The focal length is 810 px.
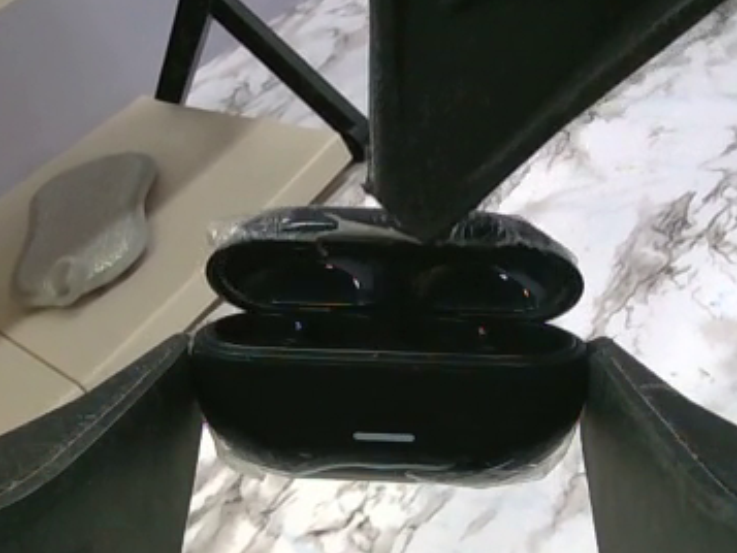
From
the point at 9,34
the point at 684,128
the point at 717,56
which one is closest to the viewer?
the point at 684,128

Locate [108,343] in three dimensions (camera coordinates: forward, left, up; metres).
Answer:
(0.473, 0.147, -0.038)

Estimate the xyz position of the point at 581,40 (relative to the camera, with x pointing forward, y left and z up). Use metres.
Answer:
(0.108, -0.029, 0.032)

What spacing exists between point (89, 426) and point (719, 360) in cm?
33.9

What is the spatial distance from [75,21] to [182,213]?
9.17 inches

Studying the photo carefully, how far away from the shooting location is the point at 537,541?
0.338 m

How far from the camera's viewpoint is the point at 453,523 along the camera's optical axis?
0.357m

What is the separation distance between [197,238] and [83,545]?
431 mm

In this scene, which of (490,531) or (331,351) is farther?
(490,531)

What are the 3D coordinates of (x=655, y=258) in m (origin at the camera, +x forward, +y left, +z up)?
(0.434, -0.158, 0.010)

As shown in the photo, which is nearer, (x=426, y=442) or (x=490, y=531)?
(x=426, y=442)

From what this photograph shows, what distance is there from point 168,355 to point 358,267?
0.113 ft

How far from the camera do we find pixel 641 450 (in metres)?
0.104

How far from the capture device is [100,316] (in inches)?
19.44

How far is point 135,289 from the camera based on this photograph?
50.2cm

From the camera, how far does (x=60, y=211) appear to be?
56.6cm

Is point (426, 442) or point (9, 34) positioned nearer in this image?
point (426, 442)

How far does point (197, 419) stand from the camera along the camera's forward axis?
0.143m

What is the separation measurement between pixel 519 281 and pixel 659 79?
476 millimetres

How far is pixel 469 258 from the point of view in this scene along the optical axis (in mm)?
137

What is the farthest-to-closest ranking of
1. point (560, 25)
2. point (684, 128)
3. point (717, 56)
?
point (717, 56)
point (684, 128)
point (560, 25)

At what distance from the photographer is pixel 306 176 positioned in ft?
1.761

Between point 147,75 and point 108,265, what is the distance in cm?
27.5
